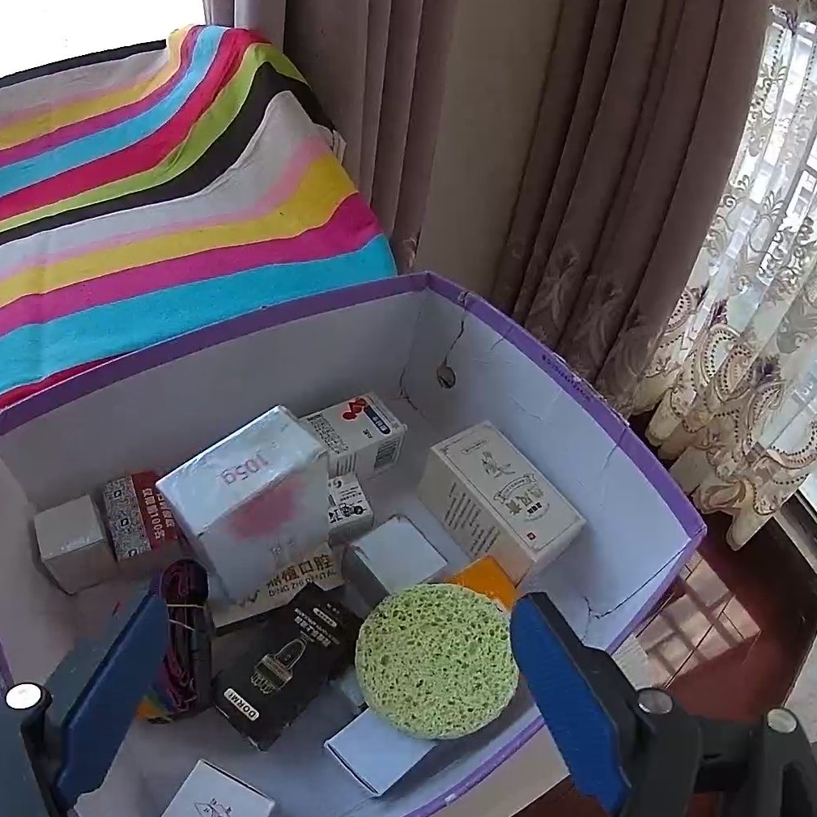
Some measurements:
Q1. How much is the width of the white medicine box at column 491, row 499 (metres)? Roughly is fine.
A1. Measured across, the white medicine box at column 491, row 499 comes to 0.07 m.

Q2. The green sponge and the white medicine box at column 491, row 499: which is further from the camera?
A2. Measured from the camera, the farther of the green sponge and the white medicine box at column 491, row 499 is the white medicine box.

